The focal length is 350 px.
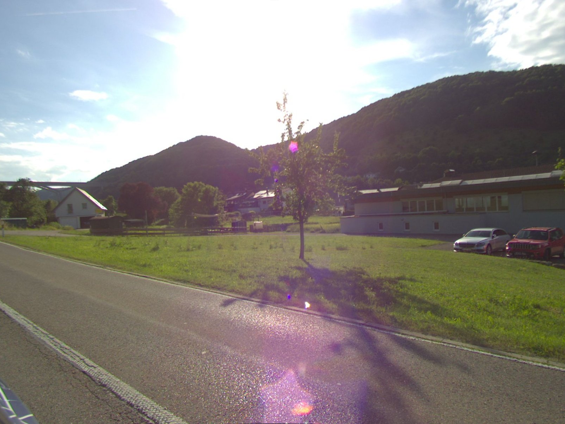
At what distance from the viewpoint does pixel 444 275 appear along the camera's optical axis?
11390mm

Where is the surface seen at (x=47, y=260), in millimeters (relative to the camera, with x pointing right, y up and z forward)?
(-8072, -1624, 11991)

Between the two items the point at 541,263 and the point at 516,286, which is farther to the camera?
the point at 541,263

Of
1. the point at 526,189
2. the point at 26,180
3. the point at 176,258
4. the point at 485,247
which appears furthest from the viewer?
the point at 26,180

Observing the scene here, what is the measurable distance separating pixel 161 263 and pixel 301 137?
23.8 feet

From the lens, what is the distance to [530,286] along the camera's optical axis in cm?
943

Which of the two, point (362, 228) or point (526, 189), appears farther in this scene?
point (362, 228)

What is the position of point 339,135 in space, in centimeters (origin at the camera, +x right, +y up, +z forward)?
(250, 326, 1549)

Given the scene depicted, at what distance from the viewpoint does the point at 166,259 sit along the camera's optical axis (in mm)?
13763

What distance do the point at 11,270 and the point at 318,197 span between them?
11.3 meters

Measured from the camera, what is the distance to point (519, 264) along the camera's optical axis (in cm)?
1543

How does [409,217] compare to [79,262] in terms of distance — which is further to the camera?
[409,217]

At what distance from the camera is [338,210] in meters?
14.3

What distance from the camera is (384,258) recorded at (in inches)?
619

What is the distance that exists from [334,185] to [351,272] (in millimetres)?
4920

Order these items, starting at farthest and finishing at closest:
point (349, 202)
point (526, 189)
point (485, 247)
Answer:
1. point (349, 202)
2. point (526, 189)
3. point (485, 247)

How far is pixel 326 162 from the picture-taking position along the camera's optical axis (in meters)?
13.9

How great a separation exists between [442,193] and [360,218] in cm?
947

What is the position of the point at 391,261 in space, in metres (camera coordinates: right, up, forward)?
(4.46, -1.97, 14.47)

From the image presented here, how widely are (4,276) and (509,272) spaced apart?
53.3 ft

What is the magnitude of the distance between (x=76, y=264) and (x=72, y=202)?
7431 cm

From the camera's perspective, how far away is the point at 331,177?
13991 mm

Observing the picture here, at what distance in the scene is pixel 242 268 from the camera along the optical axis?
1152 centimetres
